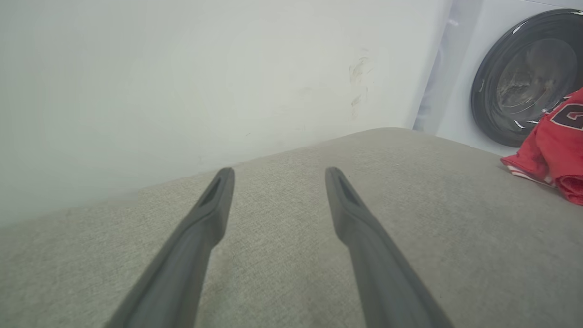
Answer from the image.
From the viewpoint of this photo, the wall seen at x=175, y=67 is 354 mm away.
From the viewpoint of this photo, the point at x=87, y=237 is 172 mm away.
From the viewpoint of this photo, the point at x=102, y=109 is 313 mm away.
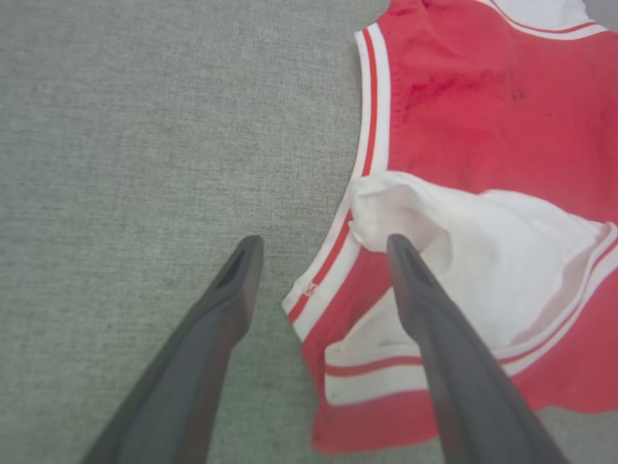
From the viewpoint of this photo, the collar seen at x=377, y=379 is 116 mm away.
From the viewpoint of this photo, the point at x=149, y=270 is 127 mm away.
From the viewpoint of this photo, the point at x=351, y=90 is 166 mm away.
